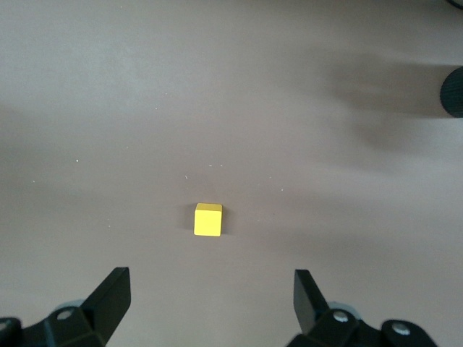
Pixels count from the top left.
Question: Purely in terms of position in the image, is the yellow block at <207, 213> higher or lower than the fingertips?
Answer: Higher.

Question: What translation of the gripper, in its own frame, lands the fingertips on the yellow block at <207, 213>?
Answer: Left by 3.3 centimeters, then down by 5.5 centimeters, then forward by 35.8 centimeters.

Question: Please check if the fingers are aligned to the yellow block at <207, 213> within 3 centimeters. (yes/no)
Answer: No.

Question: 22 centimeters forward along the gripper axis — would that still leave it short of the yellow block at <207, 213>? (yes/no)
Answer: Yes.

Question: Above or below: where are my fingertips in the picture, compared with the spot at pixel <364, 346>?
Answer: Above.

